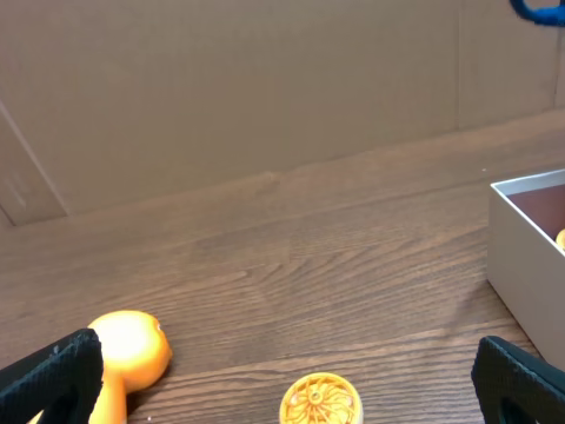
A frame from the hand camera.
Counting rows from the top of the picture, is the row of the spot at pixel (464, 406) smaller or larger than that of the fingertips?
larger
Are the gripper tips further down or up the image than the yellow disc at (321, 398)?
up
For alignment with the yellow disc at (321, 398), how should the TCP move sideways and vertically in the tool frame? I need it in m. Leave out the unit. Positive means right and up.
[0.019, -0.135]
